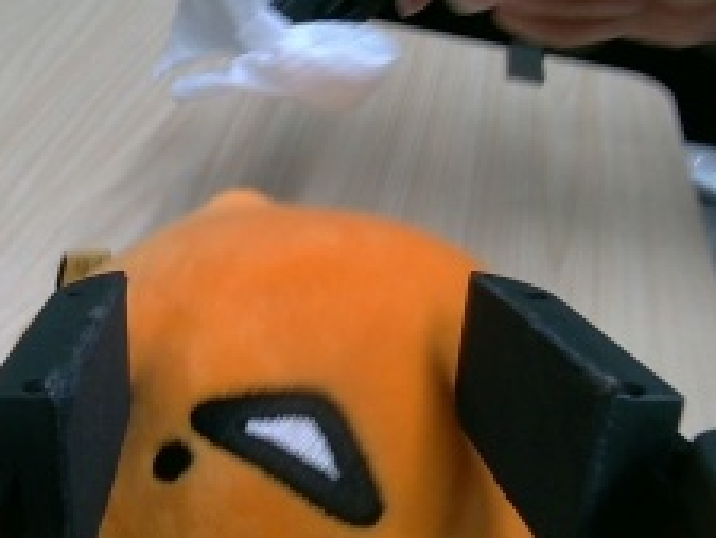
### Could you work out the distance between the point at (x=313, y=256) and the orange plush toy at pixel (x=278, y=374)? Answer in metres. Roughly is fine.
0.03 metres

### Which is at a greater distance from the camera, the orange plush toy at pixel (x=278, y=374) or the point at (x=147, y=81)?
the point at (x=147, y=81)

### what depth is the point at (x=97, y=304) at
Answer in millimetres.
85 millimetres

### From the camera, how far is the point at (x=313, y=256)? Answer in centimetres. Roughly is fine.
12 centimetres

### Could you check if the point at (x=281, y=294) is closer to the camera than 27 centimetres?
yes

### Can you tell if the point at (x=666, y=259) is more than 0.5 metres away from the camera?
no

